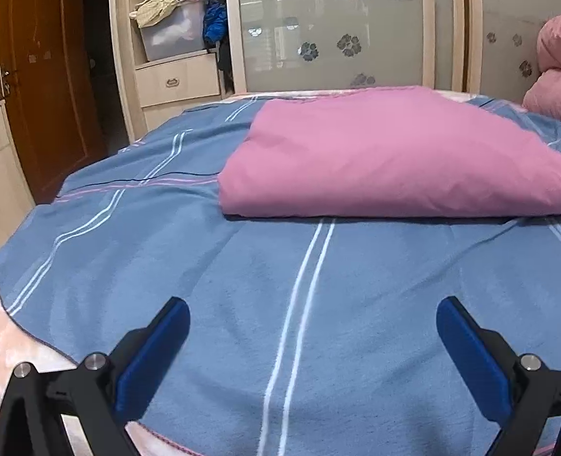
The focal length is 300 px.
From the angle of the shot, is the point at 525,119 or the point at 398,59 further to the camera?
the point at 398,59

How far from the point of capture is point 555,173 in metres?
0.26

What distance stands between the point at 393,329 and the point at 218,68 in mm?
1279

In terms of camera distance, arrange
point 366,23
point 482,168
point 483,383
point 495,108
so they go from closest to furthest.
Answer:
point 483,383, point 482,168, point 495,108, point 366,23

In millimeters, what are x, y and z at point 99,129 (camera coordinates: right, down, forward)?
(-1497, -771, 2039)

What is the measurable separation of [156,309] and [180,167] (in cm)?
30.1

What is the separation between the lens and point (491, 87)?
96.0cm

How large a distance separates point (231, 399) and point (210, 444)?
3.3cm

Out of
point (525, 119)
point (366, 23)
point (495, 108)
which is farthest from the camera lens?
point (366, 23)

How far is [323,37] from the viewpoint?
989 millimetres

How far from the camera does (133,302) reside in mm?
224

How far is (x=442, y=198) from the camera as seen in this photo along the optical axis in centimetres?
27.4

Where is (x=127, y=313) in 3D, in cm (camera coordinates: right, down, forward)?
(-12.6, 6.9, 21.5)

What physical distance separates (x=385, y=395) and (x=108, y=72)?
3.12 meters

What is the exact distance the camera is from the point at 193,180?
0.41 m

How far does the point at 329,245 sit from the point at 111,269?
213 mm

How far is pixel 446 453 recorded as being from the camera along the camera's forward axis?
11.6cm

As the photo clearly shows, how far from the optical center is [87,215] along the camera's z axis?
372mm

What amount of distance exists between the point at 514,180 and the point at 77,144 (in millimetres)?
2386

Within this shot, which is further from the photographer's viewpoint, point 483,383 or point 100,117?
point 100,117

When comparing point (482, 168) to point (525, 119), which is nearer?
point (482, 168)

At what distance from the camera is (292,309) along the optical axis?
212 mm

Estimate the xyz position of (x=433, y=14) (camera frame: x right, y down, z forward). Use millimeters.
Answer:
(578, -833, 842)
